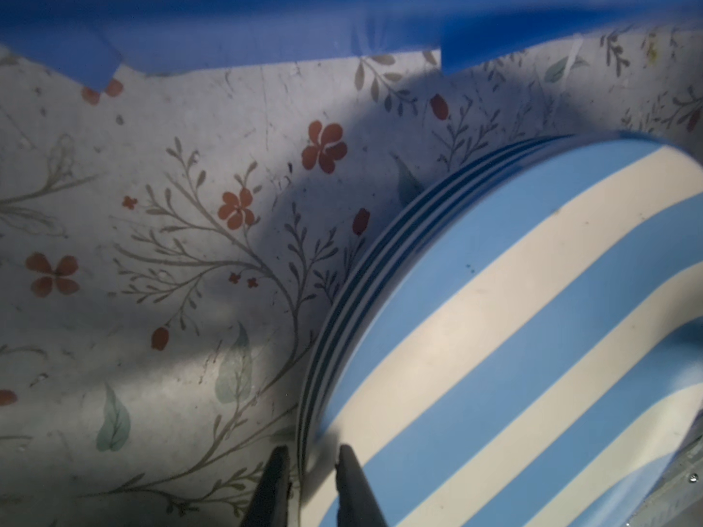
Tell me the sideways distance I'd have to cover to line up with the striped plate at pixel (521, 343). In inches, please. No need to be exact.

Approximately 3 in to the right.

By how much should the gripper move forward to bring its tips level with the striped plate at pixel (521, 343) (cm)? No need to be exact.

Roughly 3 cm ahead of the tips.

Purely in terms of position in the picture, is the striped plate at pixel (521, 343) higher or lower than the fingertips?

The striped plate at pixel (521, 343) is higher in the picture.

